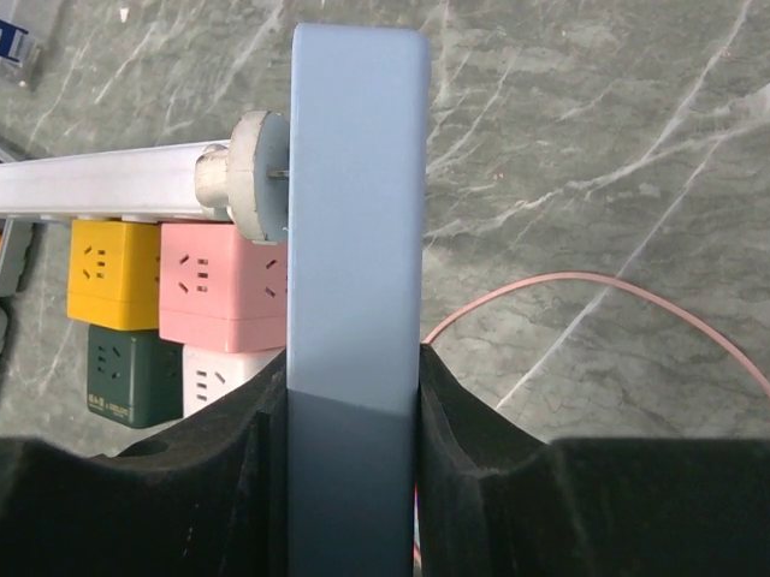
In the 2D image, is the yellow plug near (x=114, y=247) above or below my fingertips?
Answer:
Above.
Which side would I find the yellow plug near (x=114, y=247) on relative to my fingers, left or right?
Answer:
Left.
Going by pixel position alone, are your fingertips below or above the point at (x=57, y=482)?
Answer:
Above.
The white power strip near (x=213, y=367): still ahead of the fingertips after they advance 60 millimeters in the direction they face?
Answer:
No.
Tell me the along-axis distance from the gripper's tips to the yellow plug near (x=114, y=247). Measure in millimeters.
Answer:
92 millimeters.
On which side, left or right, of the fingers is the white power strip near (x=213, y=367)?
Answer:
Left.
